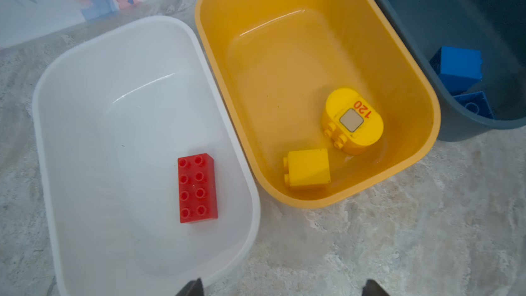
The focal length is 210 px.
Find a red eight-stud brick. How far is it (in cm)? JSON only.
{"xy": [197, 188], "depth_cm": 21.4}
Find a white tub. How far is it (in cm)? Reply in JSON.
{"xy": [44, 141], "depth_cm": 18.8}
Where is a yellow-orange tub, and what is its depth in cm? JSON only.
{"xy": [311, 42], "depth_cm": 26.7}
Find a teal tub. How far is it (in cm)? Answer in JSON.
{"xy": [523, 17], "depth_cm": 22.4}
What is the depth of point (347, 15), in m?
0.23
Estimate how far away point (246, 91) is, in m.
0.26
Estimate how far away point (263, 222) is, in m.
0.22
